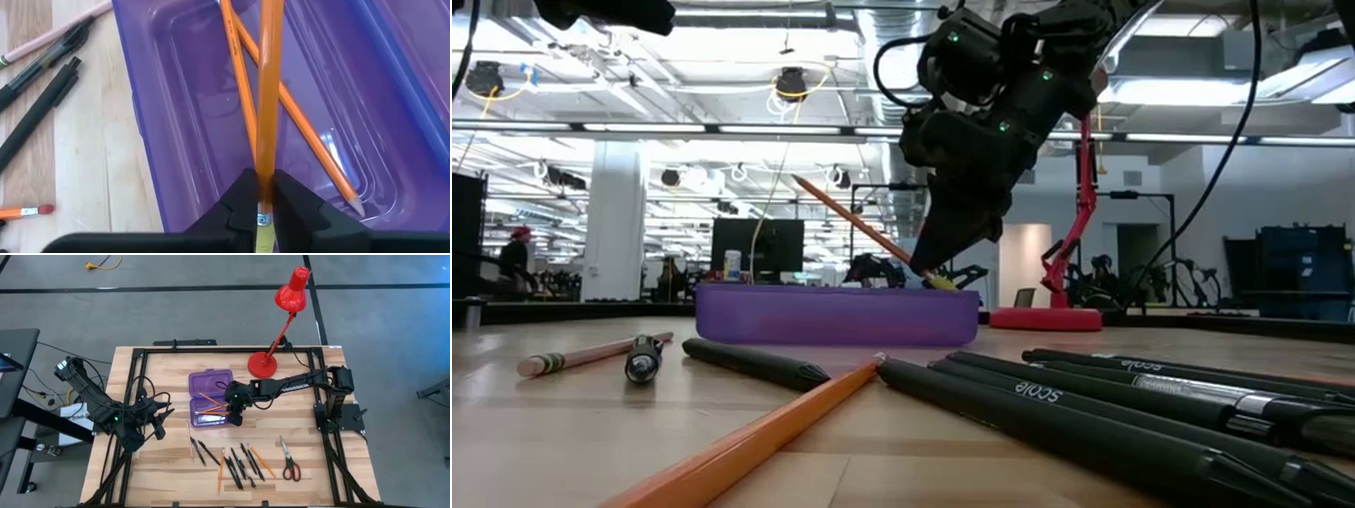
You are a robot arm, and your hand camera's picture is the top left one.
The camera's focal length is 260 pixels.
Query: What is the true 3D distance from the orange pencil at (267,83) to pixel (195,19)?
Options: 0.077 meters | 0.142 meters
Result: 0.142 meters
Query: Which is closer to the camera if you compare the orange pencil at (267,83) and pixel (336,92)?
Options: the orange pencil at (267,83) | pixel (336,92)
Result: the orange pencil at (267,83)
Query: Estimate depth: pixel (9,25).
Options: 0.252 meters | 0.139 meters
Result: 0.252 meters
